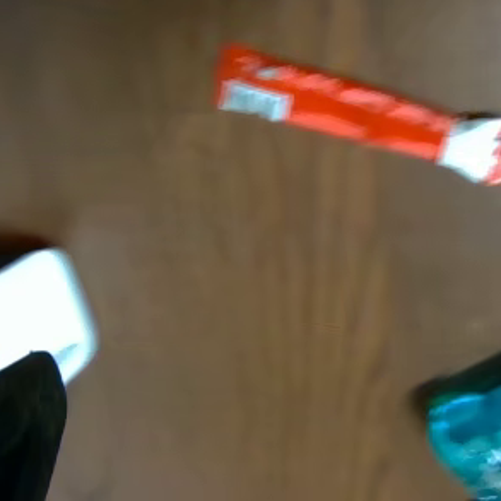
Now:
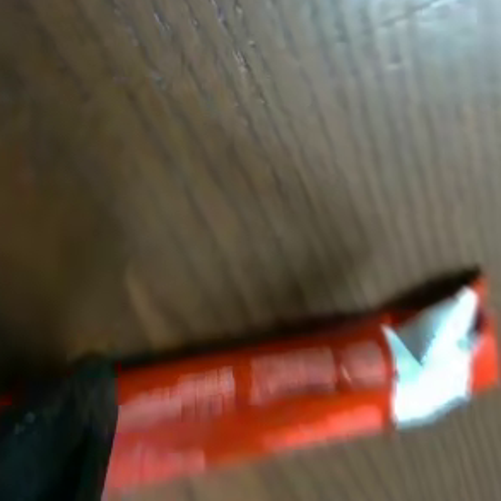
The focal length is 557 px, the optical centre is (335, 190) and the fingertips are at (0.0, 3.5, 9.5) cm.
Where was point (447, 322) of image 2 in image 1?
[485, 125]
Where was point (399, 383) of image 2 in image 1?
[450, 137]
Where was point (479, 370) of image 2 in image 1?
[500, 157]
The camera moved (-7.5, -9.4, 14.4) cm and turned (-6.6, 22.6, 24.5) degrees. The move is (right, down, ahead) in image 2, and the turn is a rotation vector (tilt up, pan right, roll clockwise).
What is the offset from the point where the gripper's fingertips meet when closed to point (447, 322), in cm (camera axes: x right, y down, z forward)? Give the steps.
Match in image 1: (485, 125)
Lens distortion: small
With the camera's turn undone = (485, 125) rotated by (6.6, -22.6, -24.5) degrees = (214, 51)
Parallax in y = 51 - 322 = -271 px
Pixels from centre = 51 - 190 = -139 px
Depth = (focal length * move down - pixels from centre * move ahead) / parallax = (557 * (-9.4) - (-139) * 14.4) / (-271) = (-5235.8 - (-2001.6)) / (-271) = -3234.2 / (-271) = 11.9 cm
Right of the camera = (x - centre x) * depth / focal length = (447 - 335) * 11.9 / 557 = 2.4 cm
Down from the camera = (y - centre y) * depth / focal length = (322 - 190) * 11.9 / 557 = 2.8 cm
Offset = (right, down, depth) - fingertips = (2.4, 2.8, 11.9) - (0.0, 3.5, 9.5) = (2.4, -0.7, 2.4) cm
If I closed now, would that point be between the fingertips? no
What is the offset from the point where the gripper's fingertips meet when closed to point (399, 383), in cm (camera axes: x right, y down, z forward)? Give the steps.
Match in image 1: (450, 137)
Lens distortion: small
With the camera's turn undone = (450, 137) rotated by (6.6, -22.6, -24.5) degrees = (186, 75)
Parallax in y = 75 - 383 = -308 px
Pixels from centre = 75 - 190 = -115 px
Depth = (focal length * move down - pixels from centre * move ahead) / parallax = (557 * (-9.4) - (-115) * 14.4) / (-308) = (-5235.8 - (-1656)) / (-308) = -3579.8 / (-308) = 11.6 cm
Right of the camera = (x - centre x) * depth / focal length = (399 - 335) * 11.6 / 557 = 1.3 cm
Down from the camera = (y - centre y) * depth / focal length = (383 - 190) * 11.6 / 557 = 4.0 cm
Offset = (right, down, depth) - fingertips = (1.3, 4.0, 11.6) - (0.0, 3.5, 9.5) = (1.3, 0.5, 2.1) cm
If I closed now, would that point be between the fingertips? no
